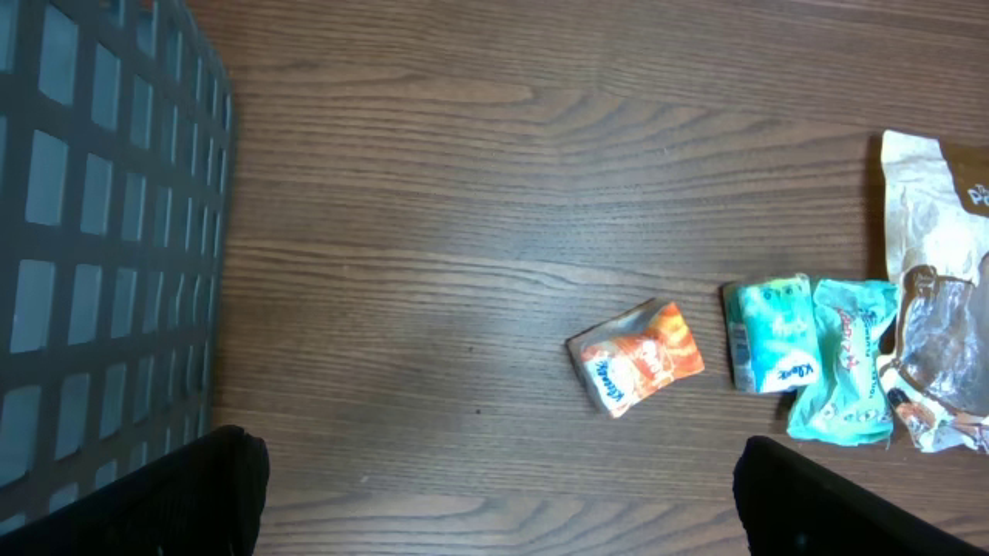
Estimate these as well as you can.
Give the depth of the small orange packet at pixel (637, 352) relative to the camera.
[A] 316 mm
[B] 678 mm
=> A
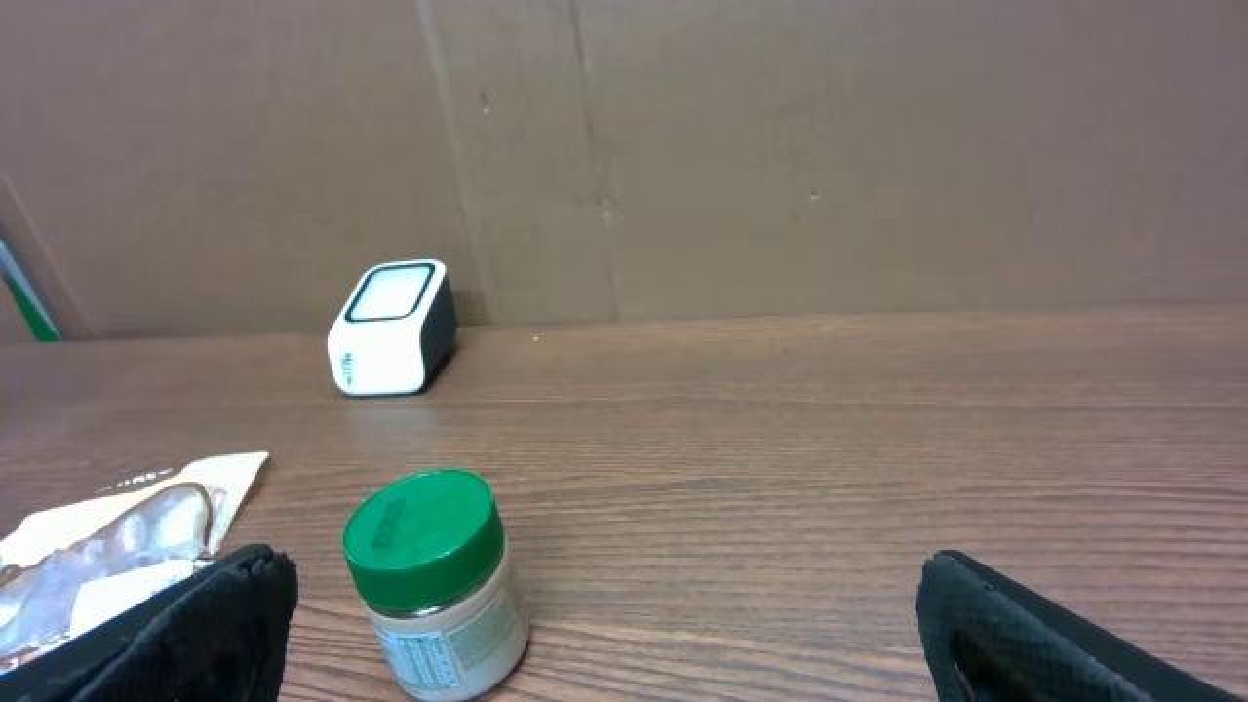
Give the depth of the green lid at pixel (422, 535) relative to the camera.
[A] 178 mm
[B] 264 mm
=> B
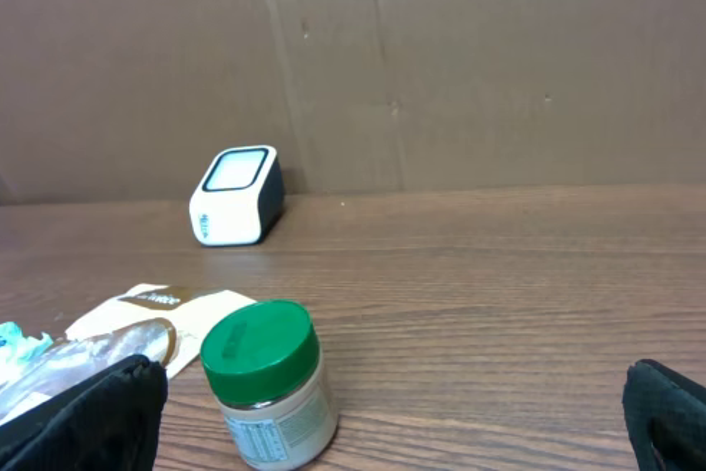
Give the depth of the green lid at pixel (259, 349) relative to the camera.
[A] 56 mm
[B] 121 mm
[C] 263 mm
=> C
